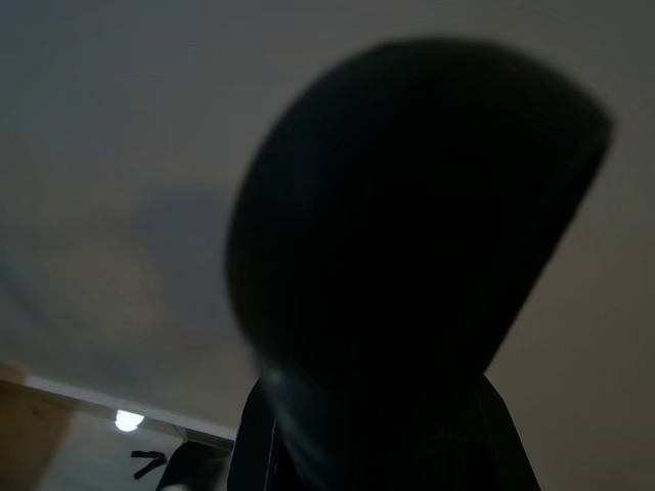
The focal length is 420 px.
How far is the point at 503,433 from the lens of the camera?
7.5 cm

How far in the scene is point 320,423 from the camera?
7.1 centimetres

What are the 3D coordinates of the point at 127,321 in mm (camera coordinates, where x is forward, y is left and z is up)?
(406, 197, -80)

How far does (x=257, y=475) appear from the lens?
69 mm

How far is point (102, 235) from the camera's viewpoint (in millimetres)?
309

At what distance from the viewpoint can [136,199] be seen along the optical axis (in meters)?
0.271

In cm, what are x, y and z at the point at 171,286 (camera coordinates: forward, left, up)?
(33.8, 12.8, -3.8)

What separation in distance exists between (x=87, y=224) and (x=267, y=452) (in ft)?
0.946

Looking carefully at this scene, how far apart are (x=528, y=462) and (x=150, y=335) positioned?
407mm

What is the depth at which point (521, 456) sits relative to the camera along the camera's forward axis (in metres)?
0.071

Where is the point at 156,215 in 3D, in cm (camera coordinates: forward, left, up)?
(27.7, 11.5, 1.7)

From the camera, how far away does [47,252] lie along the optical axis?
1.135ft

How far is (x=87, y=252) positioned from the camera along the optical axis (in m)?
0.331

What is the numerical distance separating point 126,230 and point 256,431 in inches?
10.20

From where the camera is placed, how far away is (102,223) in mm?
298
